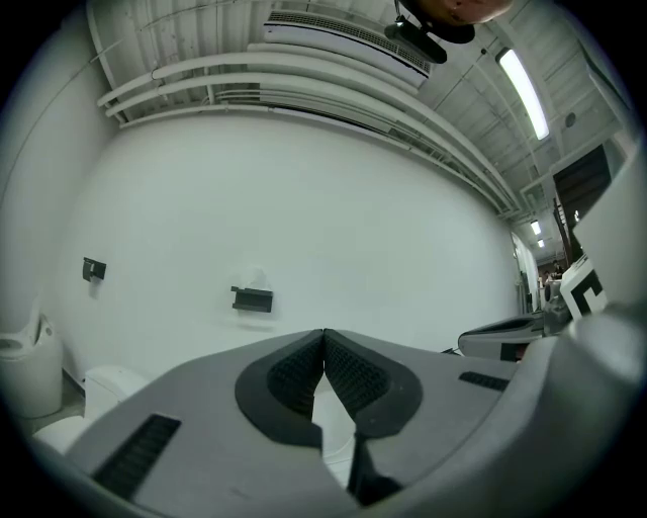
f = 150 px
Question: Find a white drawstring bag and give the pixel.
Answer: not in this picture

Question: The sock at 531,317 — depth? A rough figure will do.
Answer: no sock in this image

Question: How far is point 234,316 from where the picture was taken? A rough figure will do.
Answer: ~61 cm

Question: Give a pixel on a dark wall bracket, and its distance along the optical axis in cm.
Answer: 252,299, 63 cm

